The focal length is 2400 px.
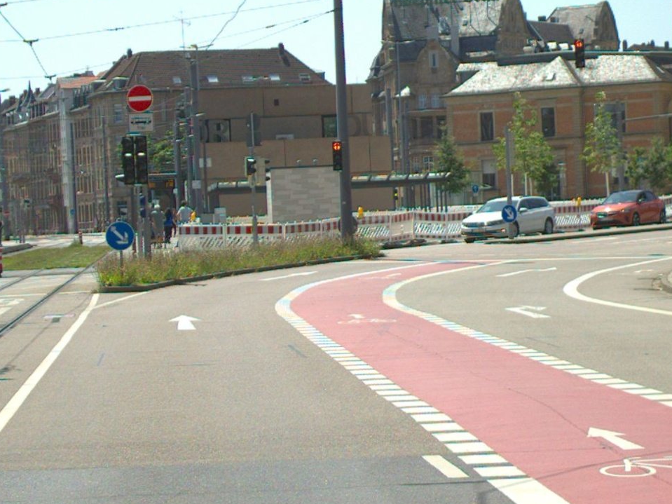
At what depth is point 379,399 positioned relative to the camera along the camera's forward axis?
62.2ft

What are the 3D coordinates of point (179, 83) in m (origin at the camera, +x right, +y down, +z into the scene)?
(-3.48, -3.71, 53.44)

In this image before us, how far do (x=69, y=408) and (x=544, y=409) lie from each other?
399 cm

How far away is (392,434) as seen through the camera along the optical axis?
52.6 ft

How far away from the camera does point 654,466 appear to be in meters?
13.6

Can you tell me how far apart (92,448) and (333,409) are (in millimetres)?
3101

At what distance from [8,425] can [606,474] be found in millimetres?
5791

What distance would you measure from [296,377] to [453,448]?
7.14 m

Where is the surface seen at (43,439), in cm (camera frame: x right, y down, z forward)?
(-198, 126, 1625)

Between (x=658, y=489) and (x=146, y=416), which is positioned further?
(x=146, y=416)

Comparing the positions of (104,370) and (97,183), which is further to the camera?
(97,183)

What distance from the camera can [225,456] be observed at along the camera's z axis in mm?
14769

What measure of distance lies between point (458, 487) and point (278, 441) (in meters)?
3.02

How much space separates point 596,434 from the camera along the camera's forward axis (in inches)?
614

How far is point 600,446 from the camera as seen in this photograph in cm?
1472

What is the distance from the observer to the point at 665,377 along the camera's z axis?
20409mm

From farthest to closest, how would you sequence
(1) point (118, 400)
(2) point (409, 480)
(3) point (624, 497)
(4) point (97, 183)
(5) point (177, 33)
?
(5) point (177, 33)
(4) point (97, 183)
(1) point (118, 400)
(2) point (409, 480)
(3) point (624, 497)

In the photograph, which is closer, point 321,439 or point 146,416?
point 321,439

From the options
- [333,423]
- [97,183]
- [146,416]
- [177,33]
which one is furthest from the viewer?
[177,33]

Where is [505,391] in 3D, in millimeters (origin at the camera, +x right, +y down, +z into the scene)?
(1359, 1111, 19210)

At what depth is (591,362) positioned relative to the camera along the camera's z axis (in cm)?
2296

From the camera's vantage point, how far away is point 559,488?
12614mm

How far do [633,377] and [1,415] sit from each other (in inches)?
217
